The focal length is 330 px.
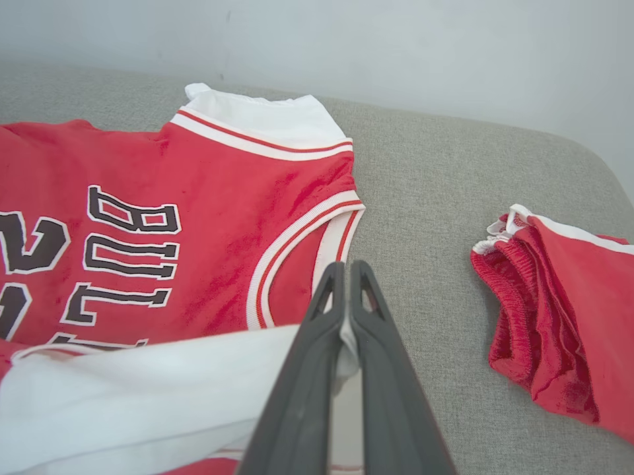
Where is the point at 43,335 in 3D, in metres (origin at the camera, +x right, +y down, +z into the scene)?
(-0.158, 0.057, 0.200)

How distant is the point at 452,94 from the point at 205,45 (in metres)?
0.372

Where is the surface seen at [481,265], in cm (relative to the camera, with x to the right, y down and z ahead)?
(11.8, 2.0, 22.1)

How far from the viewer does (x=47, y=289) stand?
21.3cm

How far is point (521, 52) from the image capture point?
0.433 m

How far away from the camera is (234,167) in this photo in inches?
10.58

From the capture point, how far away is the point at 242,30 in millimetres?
482

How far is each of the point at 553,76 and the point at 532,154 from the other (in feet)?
0.689

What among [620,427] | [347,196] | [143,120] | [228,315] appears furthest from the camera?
[143,120]

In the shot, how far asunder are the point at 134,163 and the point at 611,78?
0.619 m

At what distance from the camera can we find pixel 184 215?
0.248 m

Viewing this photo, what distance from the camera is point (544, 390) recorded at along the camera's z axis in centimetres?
16.1

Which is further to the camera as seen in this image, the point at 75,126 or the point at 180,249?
the point at 75,126

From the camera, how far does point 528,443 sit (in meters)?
0.173

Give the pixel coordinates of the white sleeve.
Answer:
(135,382)

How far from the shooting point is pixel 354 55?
1.577 feet

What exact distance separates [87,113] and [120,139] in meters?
0.069

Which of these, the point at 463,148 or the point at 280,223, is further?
the point at 463,148
